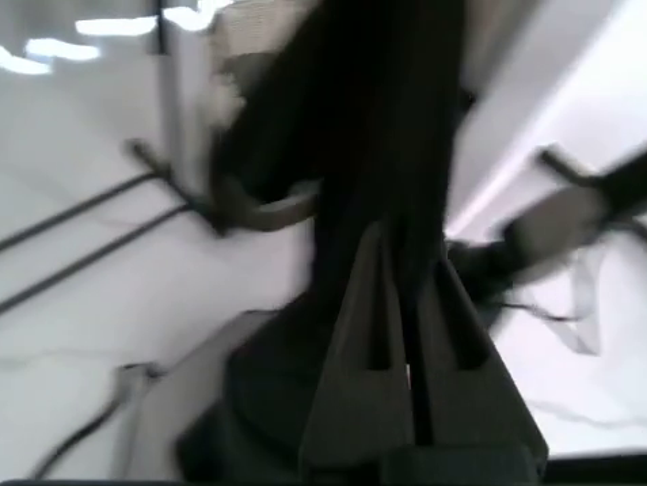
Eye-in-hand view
Query: From the camera's point of view, is the surface at column 72, row 382 more than 0.4 meters away?
Result: yes
Query: Judge whether the surface at column 59, row 52 lies more than 0.7 meters away from the camera.
Result: yes
Query: Give me the range from the camera to the surface at column 190, row 375. No need to be exact.
Result: 0.8 meters
Query: What distance is the surface at column 277, row 278 from the camera at? No need to be exact.
Result: 1.2 meters
Query: Find the distance between the surface at column 623, row 349 and the camera. No need to be exact.
Result: 1.3 meters
Query: Has the surface at column 601, row 325 got more than 3 meters of space between it and the camera?
Result: no
